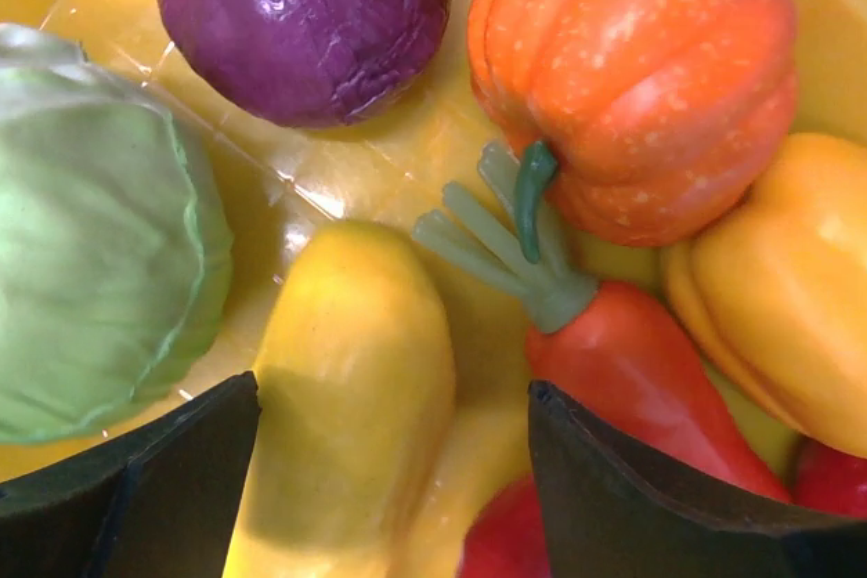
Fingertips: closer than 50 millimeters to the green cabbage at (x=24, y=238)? no
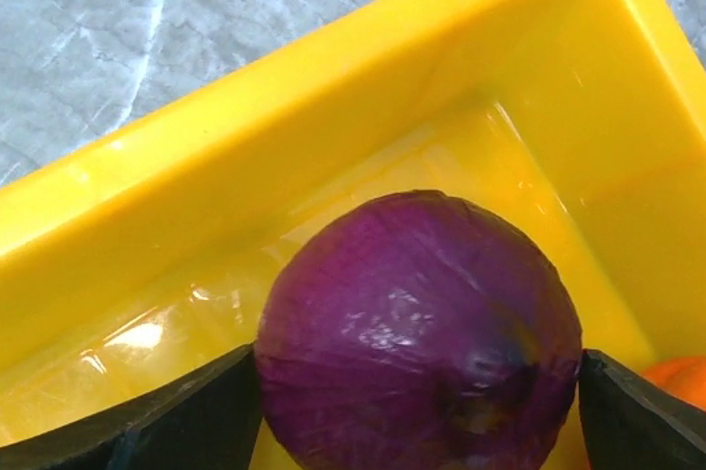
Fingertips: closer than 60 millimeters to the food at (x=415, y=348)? yes
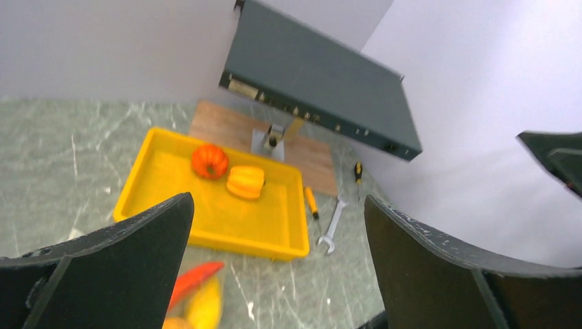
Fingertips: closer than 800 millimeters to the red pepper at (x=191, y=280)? yes
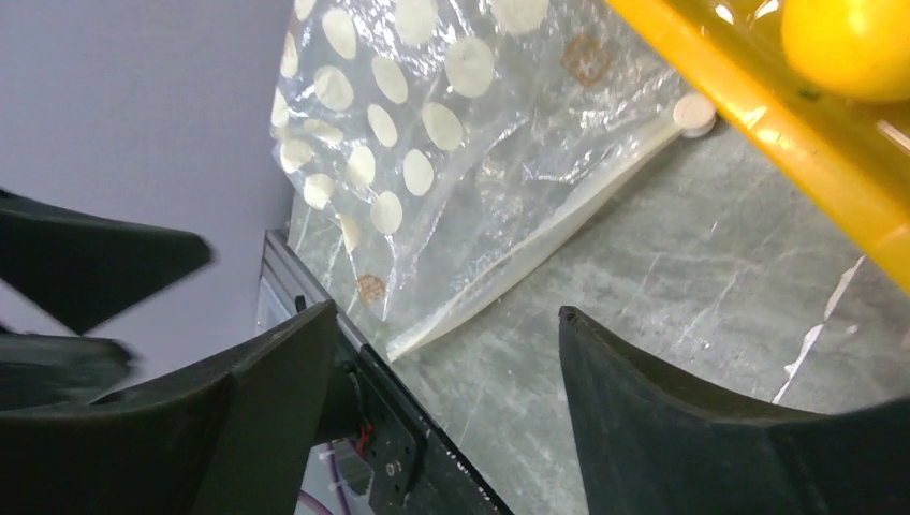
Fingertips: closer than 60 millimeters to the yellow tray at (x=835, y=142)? no
